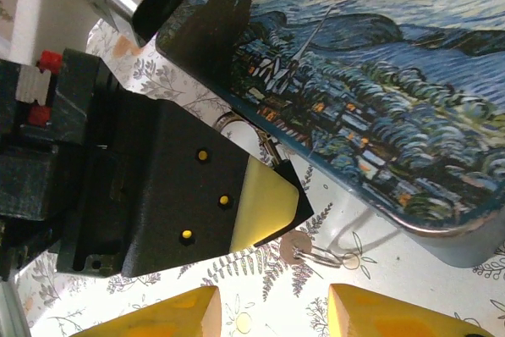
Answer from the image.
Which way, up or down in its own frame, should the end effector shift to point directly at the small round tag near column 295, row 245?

down

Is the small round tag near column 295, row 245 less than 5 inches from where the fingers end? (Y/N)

Y

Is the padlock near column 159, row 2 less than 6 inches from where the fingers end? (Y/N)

Y

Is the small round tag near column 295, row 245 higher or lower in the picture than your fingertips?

higher

